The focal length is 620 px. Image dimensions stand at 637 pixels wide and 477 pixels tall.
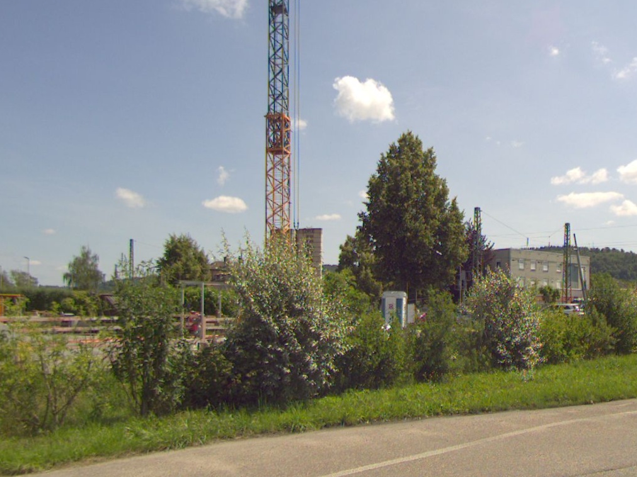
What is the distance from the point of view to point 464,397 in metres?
10.1

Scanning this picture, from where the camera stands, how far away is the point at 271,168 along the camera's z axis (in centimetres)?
4394

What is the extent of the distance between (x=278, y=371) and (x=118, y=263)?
289 centimetres

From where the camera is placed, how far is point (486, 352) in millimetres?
14556

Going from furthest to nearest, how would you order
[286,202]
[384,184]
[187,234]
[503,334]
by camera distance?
[187,234] → [286,202] → [384,184] → [503,334]

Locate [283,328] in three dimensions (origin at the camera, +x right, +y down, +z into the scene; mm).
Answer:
(-553, 1404, 10126)

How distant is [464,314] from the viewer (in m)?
14.6

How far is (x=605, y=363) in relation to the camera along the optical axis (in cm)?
1509

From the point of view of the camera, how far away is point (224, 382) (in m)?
10.3

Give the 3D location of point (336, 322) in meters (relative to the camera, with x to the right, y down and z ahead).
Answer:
(0.31, 1.37, 10.52)

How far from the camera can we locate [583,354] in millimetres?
17815

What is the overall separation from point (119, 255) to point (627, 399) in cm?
868

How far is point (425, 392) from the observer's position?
1124cm

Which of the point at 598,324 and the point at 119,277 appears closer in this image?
the point at 119,277

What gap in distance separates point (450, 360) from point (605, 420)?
4.66 meters

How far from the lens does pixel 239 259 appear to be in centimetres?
1029

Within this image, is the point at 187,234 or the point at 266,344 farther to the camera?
the point at 187,234

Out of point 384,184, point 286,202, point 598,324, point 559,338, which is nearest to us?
point 559,338

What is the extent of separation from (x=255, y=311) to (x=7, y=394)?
356cm

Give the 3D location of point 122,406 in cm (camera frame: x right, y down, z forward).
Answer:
(-339, 283, 1117)

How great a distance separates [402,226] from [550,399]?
80.9ft

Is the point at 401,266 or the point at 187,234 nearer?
the point at 401,266

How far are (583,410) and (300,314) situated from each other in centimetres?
473
